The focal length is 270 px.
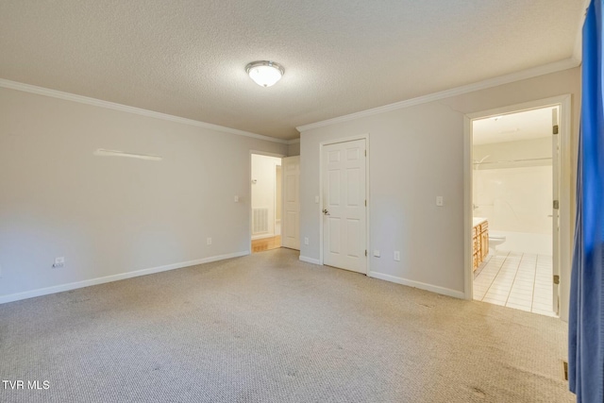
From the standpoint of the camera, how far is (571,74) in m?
2.46

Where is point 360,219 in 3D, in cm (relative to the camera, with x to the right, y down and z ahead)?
(88, 27, 403)

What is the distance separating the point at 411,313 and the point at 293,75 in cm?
269

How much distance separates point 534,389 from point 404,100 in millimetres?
3055

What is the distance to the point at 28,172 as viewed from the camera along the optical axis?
3010mm

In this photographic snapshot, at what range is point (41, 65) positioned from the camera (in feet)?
8.21

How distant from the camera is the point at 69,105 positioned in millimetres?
3256

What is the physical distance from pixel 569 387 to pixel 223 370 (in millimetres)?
2025

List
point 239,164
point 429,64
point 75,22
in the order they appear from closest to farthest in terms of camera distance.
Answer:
1. point 75,22
2. point 429,64
3. point 239,164

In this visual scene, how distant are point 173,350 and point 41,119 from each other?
308 centimetres

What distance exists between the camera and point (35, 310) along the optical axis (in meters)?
2.70

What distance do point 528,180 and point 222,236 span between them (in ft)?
20.5

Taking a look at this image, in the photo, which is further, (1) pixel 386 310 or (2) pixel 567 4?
(1) pixel 386 310

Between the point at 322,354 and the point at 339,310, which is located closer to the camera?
the point at 322,354

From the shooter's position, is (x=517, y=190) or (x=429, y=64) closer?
(x=429, y=64)

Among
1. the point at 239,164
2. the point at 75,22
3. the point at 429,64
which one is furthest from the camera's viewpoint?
the point at 239,164

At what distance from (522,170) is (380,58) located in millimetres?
5061

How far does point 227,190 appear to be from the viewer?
16.1 feet

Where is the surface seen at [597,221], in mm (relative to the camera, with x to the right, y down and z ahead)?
(1285, 86, 1160)

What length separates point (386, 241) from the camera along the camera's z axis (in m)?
3.72

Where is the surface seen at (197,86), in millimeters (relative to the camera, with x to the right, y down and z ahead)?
(-1172, -1294, 3002)

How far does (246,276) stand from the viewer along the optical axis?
389 cm

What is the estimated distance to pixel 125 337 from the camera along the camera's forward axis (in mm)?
2207
